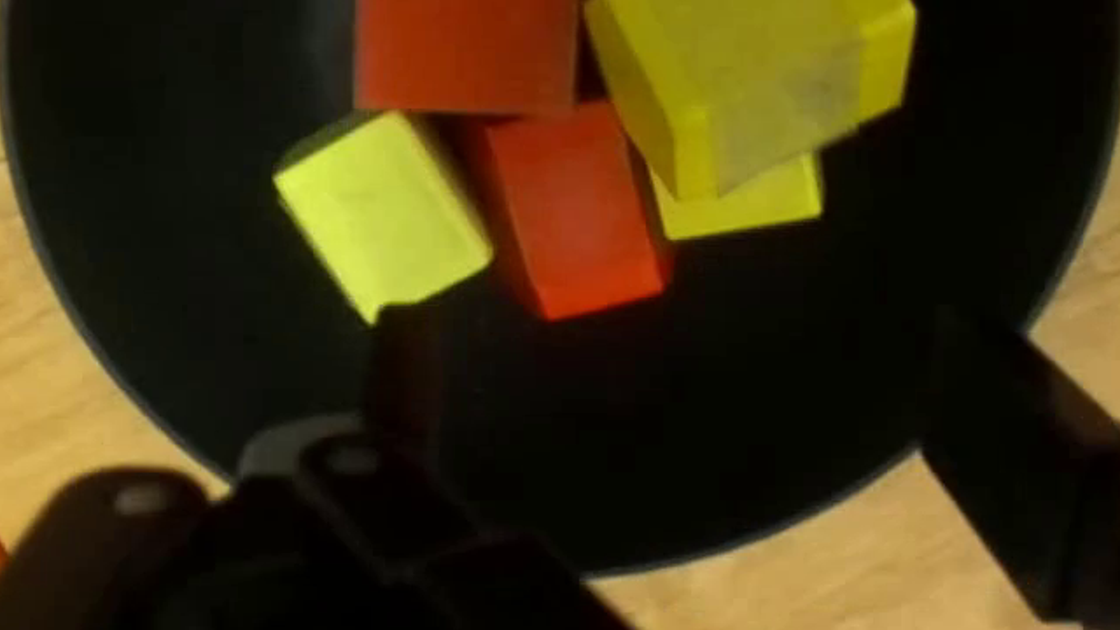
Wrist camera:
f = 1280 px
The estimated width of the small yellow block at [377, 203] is 0.03 metres.
